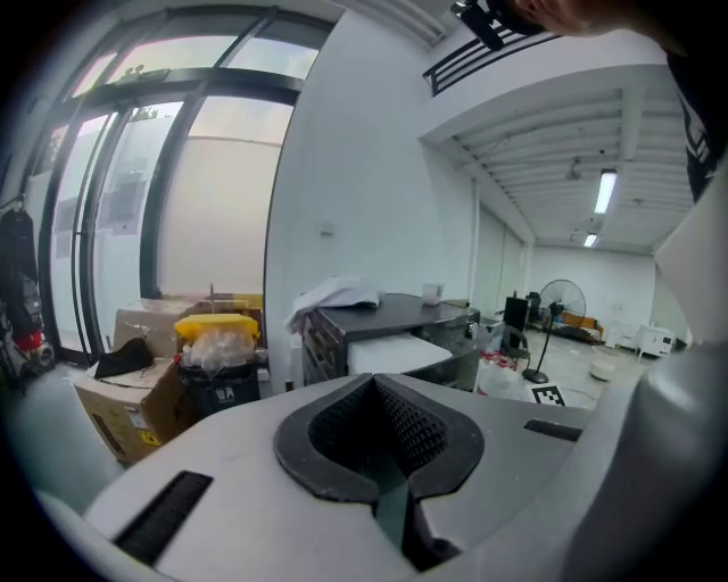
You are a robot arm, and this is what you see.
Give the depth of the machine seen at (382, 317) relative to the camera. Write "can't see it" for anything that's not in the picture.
Roughly 446mm from the viewpoint.
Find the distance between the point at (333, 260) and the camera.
Its depth is about 1172mm.
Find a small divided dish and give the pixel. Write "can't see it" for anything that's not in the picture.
can't see it
